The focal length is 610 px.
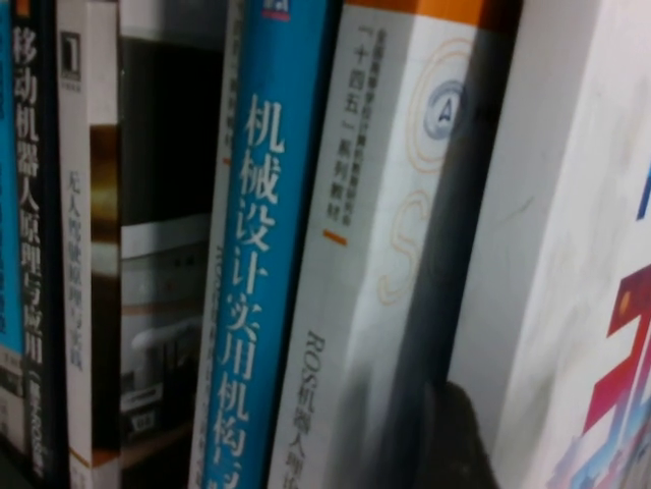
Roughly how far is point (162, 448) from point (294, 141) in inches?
5.12

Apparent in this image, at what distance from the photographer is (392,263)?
118mm

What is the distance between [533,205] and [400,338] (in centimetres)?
3.9

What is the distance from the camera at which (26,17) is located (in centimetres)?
15.5

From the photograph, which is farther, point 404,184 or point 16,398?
point 16,398

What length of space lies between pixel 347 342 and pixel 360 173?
33 mm

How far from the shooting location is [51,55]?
0.16 meters

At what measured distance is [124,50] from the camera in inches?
5.91

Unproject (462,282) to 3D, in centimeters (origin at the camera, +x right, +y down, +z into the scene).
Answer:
(3.2, 0.7, 13.8)

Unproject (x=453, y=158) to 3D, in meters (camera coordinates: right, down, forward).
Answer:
(0.026, -0.018, 0.119)

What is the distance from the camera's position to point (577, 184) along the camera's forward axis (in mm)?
113

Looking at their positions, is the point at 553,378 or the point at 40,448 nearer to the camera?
the point at 553,378

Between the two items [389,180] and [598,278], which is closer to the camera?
[389,180]

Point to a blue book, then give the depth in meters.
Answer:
(258, 255), 0.130 meters

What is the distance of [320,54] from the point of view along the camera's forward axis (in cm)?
11.1

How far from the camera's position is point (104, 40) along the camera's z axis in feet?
0.48

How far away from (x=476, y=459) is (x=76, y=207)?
12.4 cm

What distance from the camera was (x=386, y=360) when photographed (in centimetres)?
12.7
